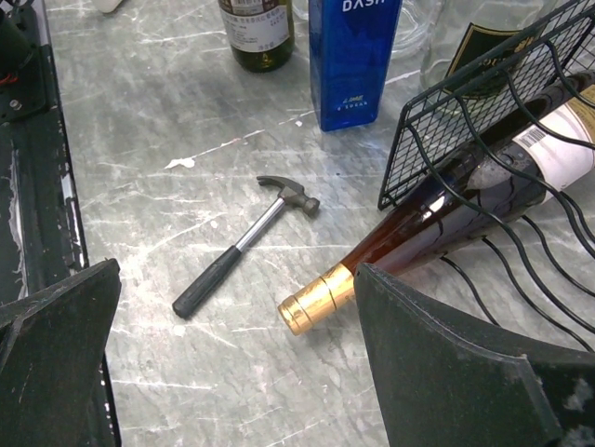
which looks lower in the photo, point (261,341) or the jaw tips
Point (261,341)

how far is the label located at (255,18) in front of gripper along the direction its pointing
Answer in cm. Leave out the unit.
32.9

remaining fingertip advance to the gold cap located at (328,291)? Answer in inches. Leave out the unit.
3.0

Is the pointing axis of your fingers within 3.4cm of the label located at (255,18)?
Nope

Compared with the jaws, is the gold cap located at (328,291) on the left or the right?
right

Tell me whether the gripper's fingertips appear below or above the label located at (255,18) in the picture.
Below

